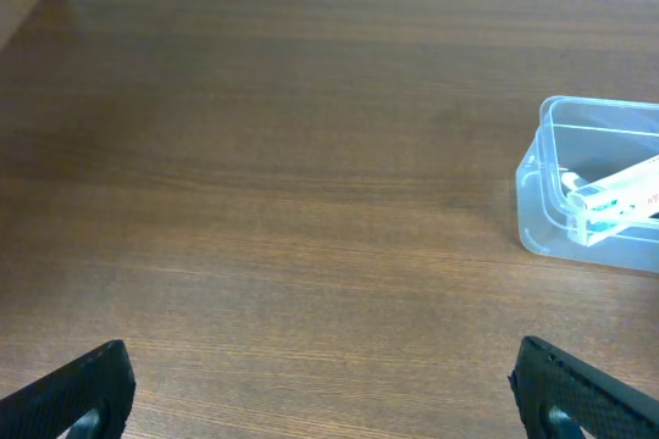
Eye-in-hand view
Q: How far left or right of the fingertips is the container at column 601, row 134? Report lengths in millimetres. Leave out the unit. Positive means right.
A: +271
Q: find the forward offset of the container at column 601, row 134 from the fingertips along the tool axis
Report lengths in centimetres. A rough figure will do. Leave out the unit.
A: 32
